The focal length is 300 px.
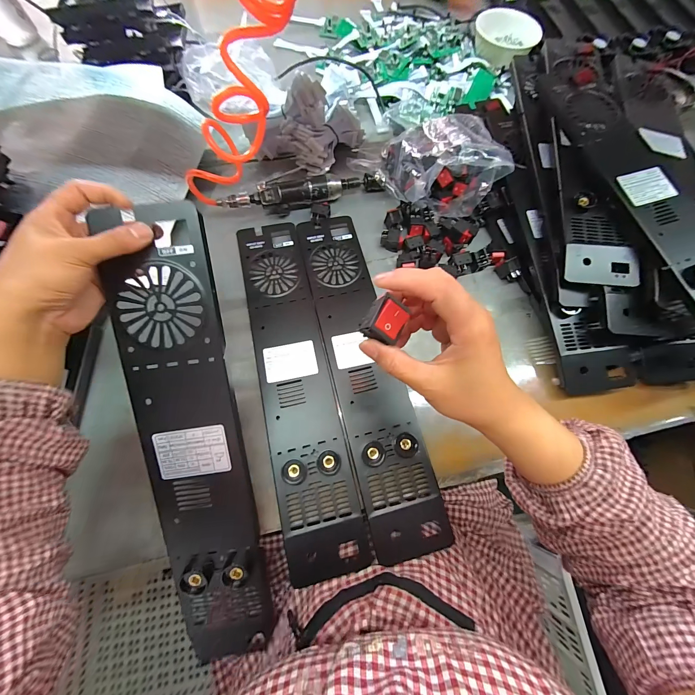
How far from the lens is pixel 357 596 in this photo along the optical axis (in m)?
0.324

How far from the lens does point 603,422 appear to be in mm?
421

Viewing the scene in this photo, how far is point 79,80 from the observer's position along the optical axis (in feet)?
1.573

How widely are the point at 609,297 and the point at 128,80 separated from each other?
0.812 metres

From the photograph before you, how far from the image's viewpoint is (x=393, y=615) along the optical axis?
304 millimetres

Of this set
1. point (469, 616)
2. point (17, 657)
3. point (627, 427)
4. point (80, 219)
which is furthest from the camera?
point (627, 427)

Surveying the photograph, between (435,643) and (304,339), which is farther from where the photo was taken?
(304,339)

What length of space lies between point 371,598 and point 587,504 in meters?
0.238

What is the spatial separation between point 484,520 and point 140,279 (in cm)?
52.8

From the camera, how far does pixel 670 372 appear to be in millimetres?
441

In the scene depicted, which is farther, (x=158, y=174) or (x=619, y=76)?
(x=619, y=76)

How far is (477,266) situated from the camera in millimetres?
489

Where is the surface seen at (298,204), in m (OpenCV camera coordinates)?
(-0.085, -0.248, 0.514)

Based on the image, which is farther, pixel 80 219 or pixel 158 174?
pixel 158 174

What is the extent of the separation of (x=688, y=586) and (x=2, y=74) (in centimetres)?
104.3

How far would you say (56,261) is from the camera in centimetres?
22.7

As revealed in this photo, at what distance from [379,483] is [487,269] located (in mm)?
386

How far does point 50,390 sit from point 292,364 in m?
0.243

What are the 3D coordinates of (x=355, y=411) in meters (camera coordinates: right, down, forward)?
(0.011, 0.087, 0.402)

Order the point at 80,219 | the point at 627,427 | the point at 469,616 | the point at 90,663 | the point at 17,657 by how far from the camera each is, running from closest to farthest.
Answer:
the point at 17,657, the point at 80,219, the point at 469,616, the point at 627,427, the point at 90,663

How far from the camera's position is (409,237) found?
491 mm

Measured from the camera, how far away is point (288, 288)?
46.1 cm

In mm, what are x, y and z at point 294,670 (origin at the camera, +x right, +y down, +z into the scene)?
(-40, 245, 226)
